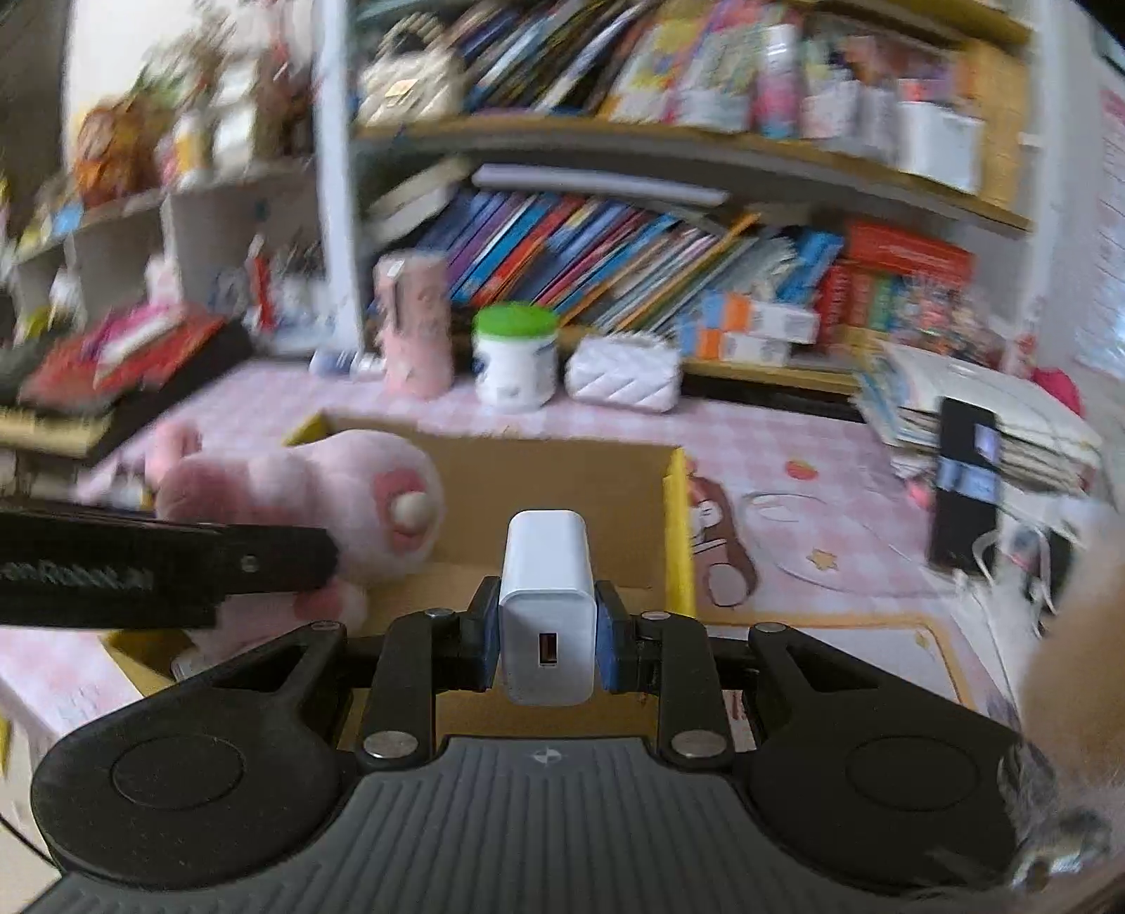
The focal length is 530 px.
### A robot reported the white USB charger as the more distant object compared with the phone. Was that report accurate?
no

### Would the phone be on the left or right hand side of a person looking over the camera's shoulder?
right

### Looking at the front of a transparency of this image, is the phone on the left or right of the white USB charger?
right

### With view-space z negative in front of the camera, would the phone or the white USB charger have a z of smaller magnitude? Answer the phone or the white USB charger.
the white USB charger

